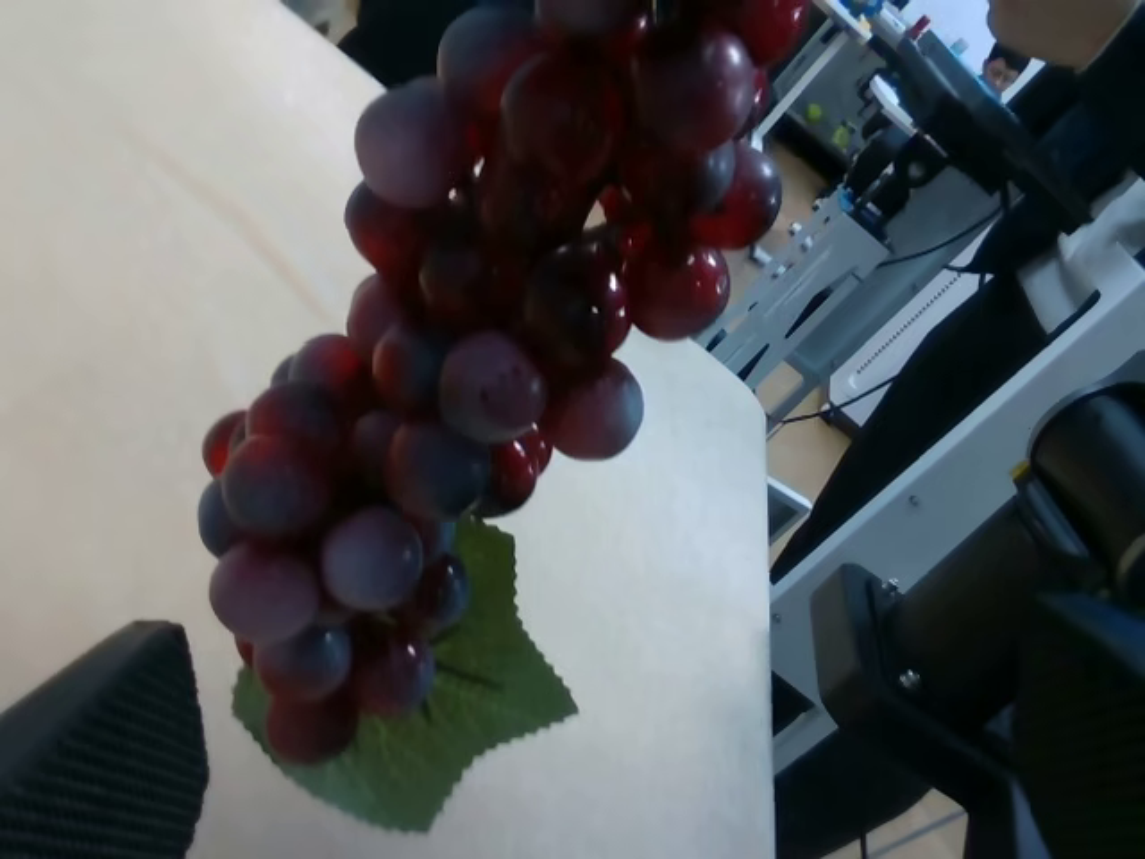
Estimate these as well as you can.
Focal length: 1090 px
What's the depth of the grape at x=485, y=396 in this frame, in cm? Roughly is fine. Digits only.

17

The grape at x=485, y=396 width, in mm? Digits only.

17

